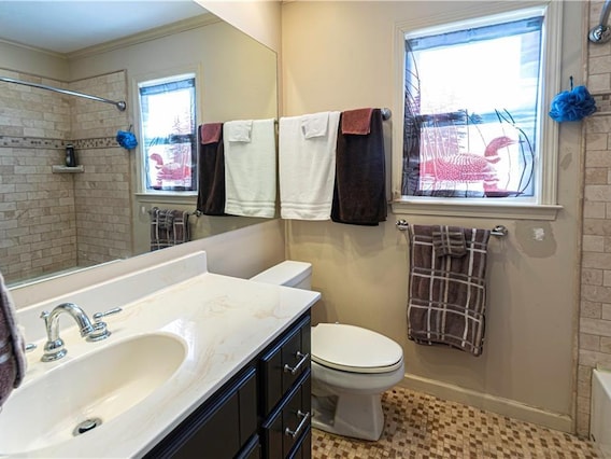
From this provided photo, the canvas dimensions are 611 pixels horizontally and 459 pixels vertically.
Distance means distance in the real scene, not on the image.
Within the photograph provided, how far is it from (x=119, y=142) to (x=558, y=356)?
214cm

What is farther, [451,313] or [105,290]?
[451,313]

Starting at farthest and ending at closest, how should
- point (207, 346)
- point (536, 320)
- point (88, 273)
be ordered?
point (536, 320), point (88, 273), point (207, 346)

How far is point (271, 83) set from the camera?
6.89ft

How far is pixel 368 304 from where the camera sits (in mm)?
2119

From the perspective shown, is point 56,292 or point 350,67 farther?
point 350,67

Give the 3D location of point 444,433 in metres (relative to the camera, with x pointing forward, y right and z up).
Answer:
(1.74, 0.68, -1.00)

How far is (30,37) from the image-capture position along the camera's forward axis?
3.29 feet

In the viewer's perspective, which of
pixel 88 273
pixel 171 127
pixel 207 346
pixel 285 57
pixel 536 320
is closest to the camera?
pixel 207 346

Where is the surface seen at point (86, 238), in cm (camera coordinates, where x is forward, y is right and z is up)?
(116, -70, -3)

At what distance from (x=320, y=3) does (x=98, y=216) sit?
1.66 meters

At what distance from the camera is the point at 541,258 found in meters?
1.69

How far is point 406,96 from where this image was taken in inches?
74.9

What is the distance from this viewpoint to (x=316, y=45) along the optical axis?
2056 mm

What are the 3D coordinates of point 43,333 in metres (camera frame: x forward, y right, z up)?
(1.01, -0.74, -0.29)

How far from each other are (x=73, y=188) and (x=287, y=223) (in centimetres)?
133

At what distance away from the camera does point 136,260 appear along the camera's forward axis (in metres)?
1.33

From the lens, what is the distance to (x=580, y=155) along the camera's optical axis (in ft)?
5.13

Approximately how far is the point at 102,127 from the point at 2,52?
12.0 inches

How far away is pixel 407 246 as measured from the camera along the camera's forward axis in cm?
196

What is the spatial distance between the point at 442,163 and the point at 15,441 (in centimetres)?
191

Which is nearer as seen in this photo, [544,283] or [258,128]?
[544,283]

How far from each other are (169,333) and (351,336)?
1004mm
